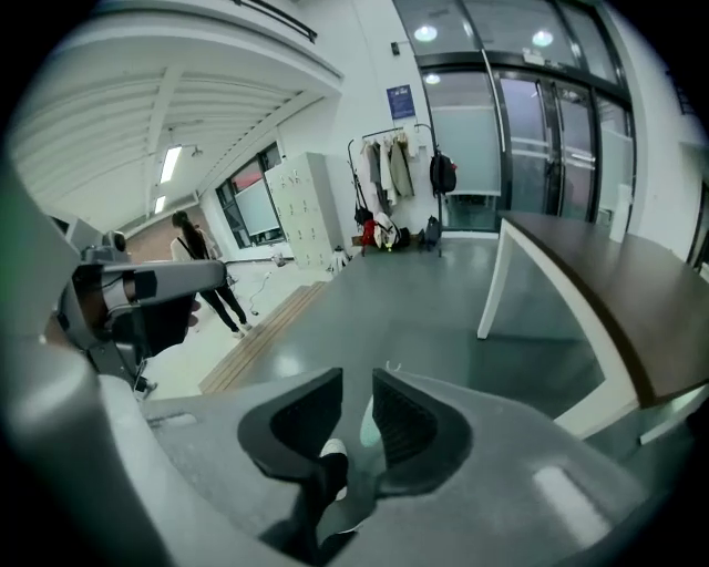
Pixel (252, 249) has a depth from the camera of 440.3 cm.
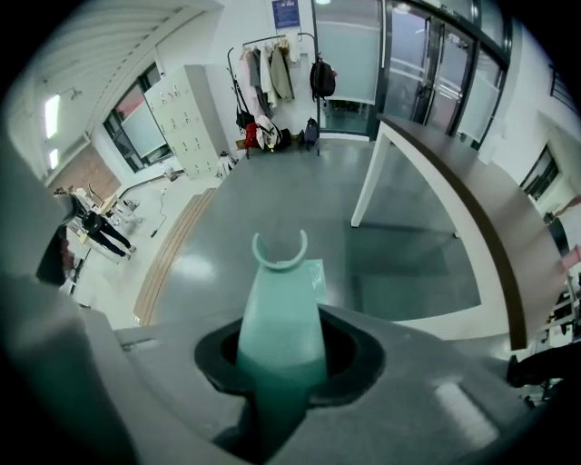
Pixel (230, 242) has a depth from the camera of 101.9 cm.
